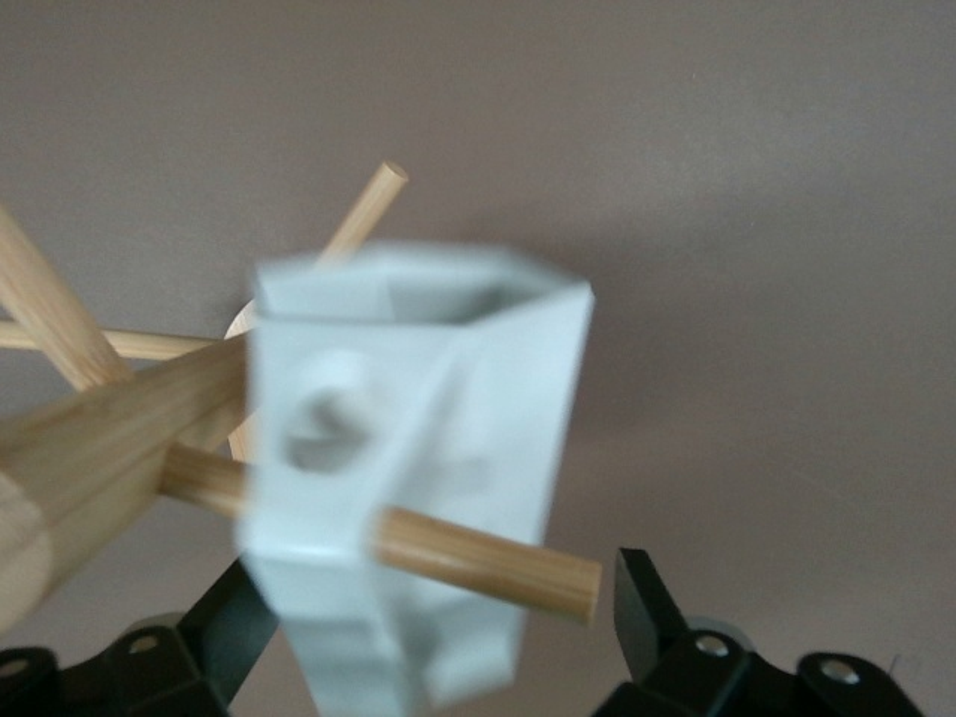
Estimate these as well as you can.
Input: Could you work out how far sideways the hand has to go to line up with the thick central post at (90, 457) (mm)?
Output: 48 millimeters to the left
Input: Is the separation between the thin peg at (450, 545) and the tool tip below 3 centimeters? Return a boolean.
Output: false
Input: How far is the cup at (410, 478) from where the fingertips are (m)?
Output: 0.068 meters
